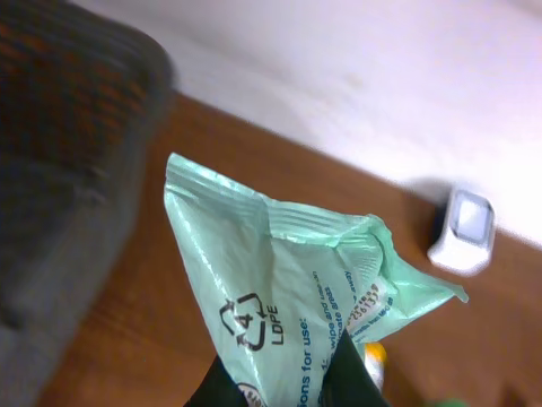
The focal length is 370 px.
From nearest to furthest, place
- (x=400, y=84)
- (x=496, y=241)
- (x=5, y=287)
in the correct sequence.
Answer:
(x=5, y=287), (x=400, y=84), (x=496, y=241)

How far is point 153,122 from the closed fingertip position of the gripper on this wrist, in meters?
0.26

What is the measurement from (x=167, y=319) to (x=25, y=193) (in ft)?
0.82

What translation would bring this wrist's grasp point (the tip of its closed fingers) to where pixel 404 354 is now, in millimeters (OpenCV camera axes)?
(201, 198, 454)

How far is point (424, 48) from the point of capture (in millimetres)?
496

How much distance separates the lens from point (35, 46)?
37.9cm

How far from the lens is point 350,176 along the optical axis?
27.58 inches

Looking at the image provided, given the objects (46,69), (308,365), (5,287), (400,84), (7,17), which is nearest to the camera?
(308,365)

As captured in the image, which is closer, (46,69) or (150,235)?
(46,69)

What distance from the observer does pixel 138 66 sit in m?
0.34

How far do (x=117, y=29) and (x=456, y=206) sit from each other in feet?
1.85

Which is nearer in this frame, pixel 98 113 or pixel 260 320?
pixel 260 320

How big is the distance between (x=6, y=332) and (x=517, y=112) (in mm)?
661

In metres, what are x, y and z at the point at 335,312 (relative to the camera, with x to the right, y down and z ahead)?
(0.014, 0.023, 0.076)

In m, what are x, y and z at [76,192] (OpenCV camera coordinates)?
(-0.265, -0.015, 0.514)

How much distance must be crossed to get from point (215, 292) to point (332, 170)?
64.7 cm

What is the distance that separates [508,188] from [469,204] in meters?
0.09

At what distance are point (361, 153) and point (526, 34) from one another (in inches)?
12.17

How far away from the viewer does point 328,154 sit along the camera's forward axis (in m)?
0.71

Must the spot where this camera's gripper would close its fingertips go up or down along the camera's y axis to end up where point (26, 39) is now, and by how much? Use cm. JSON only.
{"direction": "up", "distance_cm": 19.7}

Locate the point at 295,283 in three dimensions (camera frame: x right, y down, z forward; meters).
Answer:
(0.005, 0.017, 0.077)

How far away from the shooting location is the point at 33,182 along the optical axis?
507mm

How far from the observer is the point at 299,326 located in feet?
0.23

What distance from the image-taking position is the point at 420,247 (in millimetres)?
660

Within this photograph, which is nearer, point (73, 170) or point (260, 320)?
point (260, 320)

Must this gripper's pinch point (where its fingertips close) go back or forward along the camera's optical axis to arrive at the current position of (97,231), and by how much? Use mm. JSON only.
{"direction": "forward", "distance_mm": 269}

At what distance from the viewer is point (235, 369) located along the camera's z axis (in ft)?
0.21
